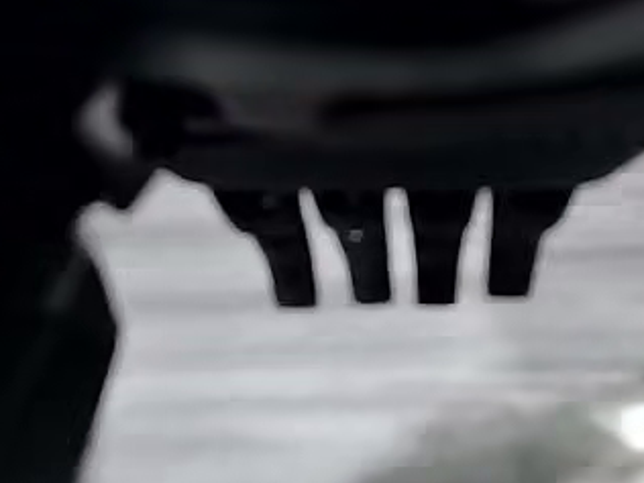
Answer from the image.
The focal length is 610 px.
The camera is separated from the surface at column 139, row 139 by 7.7 cm.
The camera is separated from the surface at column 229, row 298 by 68.7 cm.
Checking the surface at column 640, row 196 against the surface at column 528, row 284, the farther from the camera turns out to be the surface at column 640, row 196.
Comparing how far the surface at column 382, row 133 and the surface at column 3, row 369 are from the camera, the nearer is the surface at column 382, row 133.
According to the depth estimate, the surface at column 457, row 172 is 7.1 cm from the camera.
